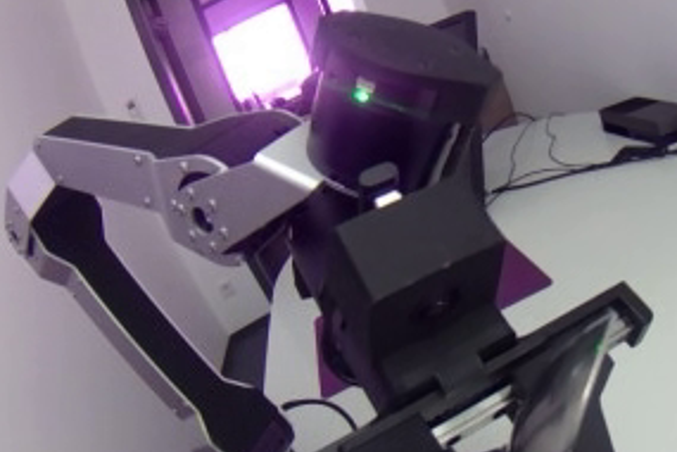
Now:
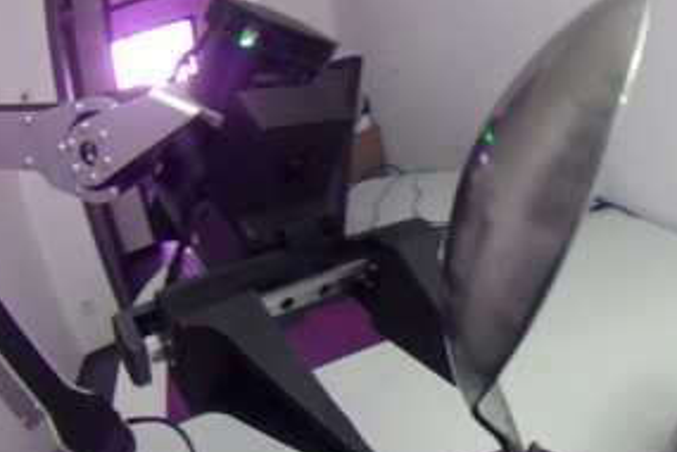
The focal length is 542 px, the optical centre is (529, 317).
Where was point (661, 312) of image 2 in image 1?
out of view
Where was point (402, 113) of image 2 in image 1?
[522, 60]
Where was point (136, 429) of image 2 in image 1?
[292, 414]
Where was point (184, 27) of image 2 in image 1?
[282, 11]
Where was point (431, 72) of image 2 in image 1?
[545, 18]
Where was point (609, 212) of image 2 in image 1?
out of view
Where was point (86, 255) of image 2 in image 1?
hidden
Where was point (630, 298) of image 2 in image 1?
out of view
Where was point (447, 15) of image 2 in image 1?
out of view
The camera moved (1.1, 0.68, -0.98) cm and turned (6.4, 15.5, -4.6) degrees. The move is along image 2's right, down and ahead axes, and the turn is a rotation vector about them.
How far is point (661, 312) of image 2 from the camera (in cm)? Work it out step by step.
Match in image 1: out of view, so can't triangulate
Depth ≈ 72.9 cm
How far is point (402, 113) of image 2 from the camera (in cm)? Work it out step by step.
Match in image 1: (522, 60)
Lens distortion: too large to triangulate
Depth ≈ 193.9 cm
